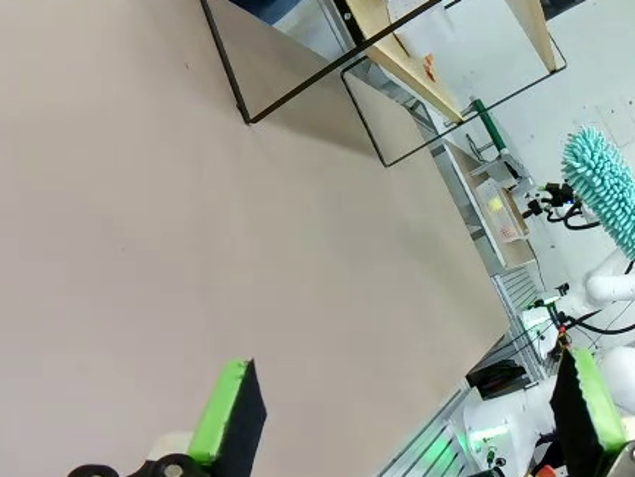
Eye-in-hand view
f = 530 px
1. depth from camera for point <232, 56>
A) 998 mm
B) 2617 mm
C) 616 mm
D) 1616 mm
C)
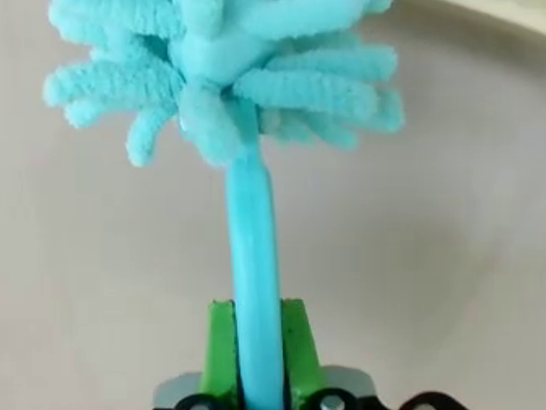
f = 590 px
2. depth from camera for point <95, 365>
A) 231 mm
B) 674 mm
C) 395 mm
C)
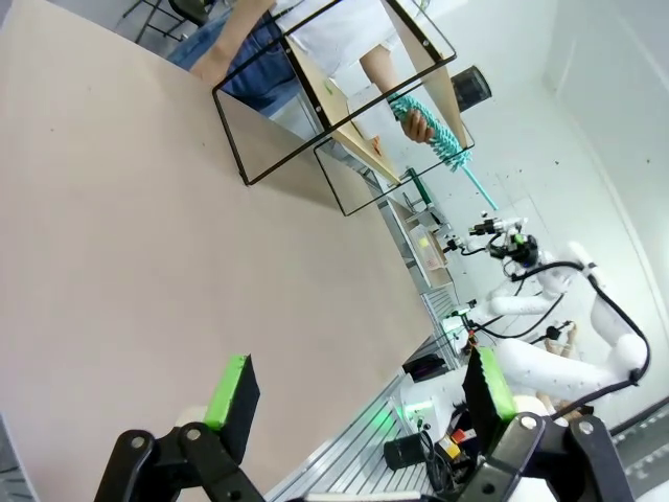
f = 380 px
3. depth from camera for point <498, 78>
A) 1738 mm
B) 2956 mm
B)
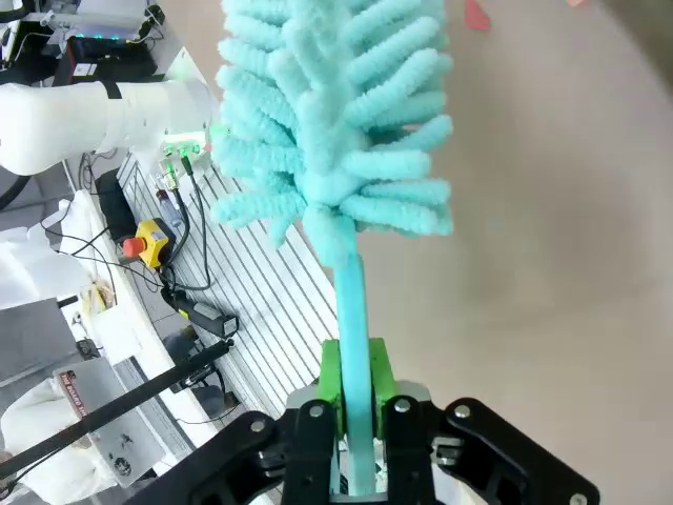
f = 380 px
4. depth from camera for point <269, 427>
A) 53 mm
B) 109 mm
B)
